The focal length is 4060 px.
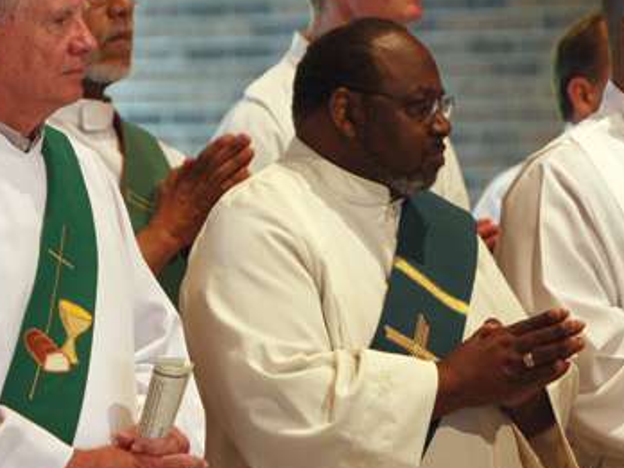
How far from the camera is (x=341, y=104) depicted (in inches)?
338

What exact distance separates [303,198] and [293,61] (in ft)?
8.43

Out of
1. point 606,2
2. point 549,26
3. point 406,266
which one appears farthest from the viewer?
point 549,26

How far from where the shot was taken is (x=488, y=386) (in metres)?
7.97

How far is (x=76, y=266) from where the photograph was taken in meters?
7.50

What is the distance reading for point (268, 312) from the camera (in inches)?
319

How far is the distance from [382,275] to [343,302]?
0.25 m

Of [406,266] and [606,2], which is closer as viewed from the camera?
[406,266]

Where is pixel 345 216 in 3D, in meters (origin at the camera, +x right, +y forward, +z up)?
(0.07, 8.55, 0.04)

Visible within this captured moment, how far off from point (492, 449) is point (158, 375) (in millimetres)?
1575

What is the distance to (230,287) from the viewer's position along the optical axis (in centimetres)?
821

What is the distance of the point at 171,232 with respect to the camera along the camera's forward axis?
31.0ft

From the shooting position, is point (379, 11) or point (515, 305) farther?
point (379, 11)

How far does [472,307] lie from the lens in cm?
865

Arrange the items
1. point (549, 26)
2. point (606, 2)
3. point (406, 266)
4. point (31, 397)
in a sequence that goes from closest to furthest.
point (31, 397) < point (406, 266) < point (606, 2) < point (549, 26)

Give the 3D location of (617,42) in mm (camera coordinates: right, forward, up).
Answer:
(757, 10047, 475)

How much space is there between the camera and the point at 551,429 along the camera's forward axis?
868 cm

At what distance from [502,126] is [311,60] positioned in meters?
7.25

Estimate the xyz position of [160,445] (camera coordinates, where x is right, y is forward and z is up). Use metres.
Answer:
(-0.27, 7.15, -0.37)

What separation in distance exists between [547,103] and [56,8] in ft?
27.8

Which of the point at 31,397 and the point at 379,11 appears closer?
the point at 31,397

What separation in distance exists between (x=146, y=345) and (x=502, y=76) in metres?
8.20

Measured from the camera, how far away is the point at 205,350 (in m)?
8.27
